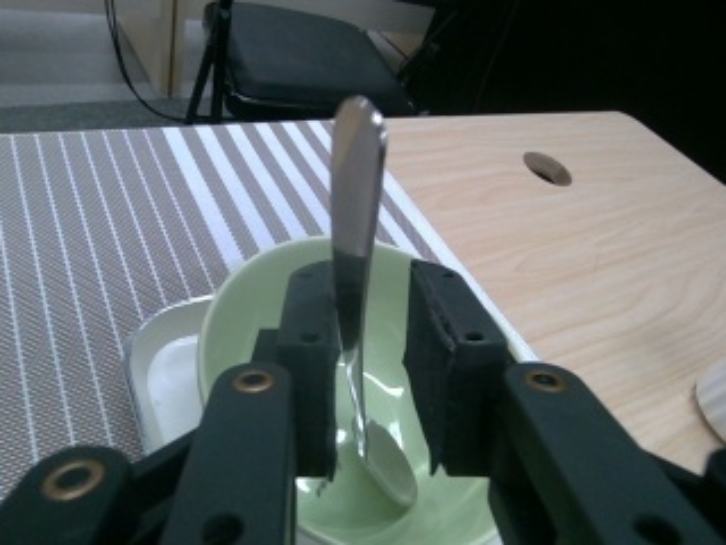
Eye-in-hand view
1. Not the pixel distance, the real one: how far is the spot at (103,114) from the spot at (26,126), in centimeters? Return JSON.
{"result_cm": 18.5}
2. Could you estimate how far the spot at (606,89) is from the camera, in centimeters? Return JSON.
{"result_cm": 129.1}
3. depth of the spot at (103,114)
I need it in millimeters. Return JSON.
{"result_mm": 1232}
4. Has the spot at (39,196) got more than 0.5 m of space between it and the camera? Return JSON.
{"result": false}
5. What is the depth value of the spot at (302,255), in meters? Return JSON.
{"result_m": 0.196}
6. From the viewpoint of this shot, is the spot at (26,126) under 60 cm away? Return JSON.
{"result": false}
